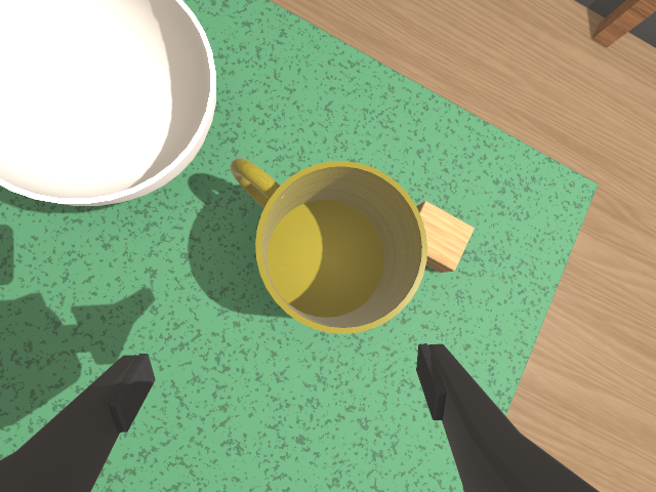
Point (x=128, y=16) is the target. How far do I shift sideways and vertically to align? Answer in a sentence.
The offset is 116 millimetres to the left and 96 millimetres up.
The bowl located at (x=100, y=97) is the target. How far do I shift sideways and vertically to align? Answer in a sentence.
The offset is 145 millimetres to the left and 47 millimetres up.
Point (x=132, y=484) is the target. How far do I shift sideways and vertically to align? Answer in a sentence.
The offset is 114 millimetres to the left and 179 millimetres down.
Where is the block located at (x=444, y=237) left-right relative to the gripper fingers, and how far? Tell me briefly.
95 millimetres to the right, more or less.
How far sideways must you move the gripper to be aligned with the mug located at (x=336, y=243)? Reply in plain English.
Roughly 21 millimetres to the right for the mug located at (x=336, y=243).
